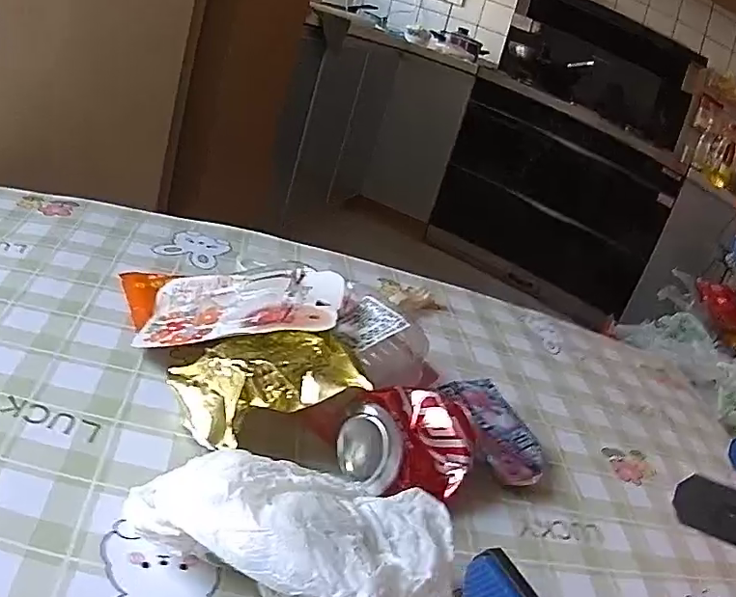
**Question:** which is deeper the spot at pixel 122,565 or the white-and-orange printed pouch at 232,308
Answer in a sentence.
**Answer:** Between the spot at pixel 122,565 and the white-and-orange printed pouch at 232,308, the one lying at greater depth is the white-and-orange printed pouch at 232,308.

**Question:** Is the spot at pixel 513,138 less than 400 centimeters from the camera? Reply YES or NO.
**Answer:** YES

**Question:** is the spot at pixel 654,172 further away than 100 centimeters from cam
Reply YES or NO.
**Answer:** YES

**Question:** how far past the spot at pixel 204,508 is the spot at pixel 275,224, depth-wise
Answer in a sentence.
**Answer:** Along the depth axis, the spot at pixel 275,224 lies beyond the spot at pixel 204,508 by 162.1 centimeters.

